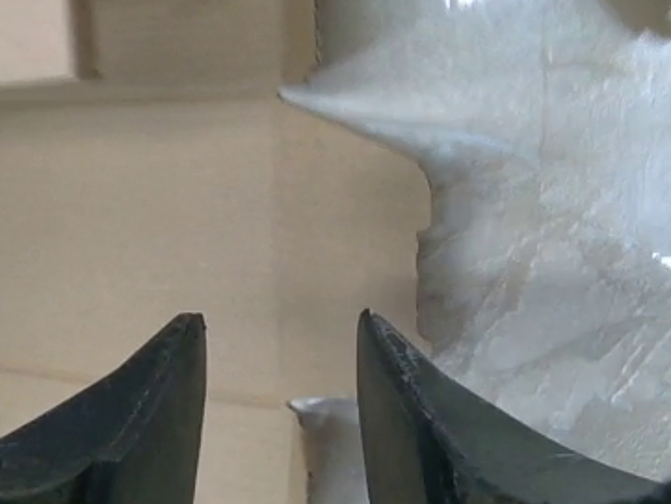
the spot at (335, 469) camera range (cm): 21.8
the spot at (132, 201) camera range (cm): 21.9
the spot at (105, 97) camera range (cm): 21.4
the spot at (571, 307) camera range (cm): 18.8
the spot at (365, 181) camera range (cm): 19.6
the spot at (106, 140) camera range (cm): 21.7
